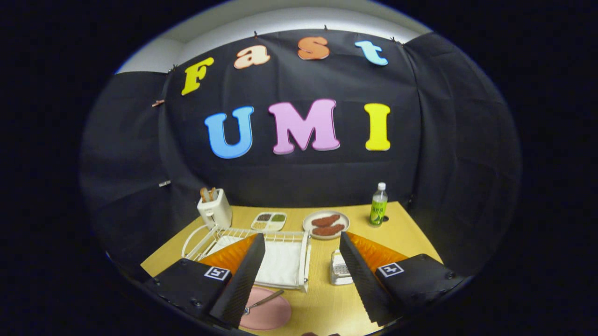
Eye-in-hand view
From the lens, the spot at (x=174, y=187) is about 0.839 metres away.
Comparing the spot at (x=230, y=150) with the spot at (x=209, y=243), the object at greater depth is the spot at (x=230, y=150).
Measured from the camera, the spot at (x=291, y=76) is 0.671 metres away.
